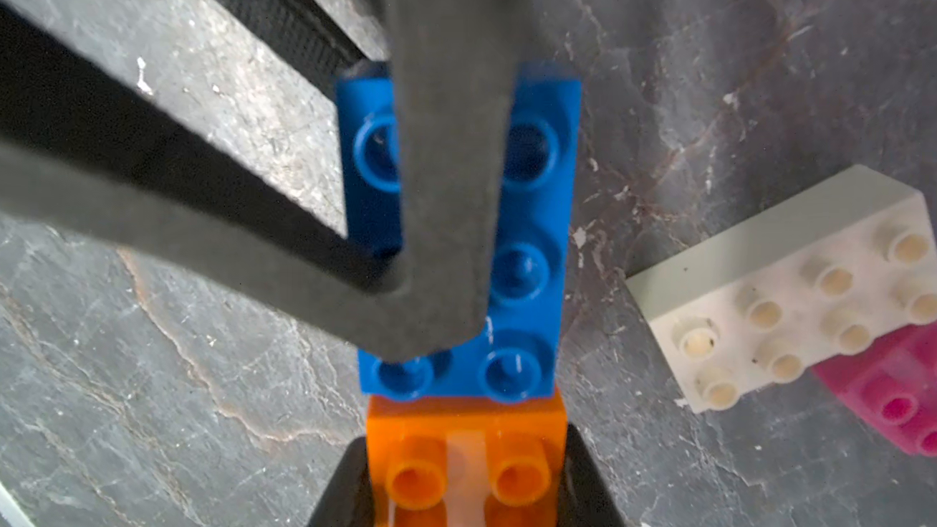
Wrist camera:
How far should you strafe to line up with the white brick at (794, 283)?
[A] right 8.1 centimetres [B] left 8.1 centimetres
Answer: A
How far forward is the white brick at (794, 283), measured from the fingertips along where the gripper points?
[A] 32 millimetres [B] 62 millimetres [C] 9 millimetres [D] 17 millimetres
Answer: A
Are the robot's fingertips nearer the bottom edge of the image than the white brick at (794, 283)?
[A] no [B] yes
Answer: B
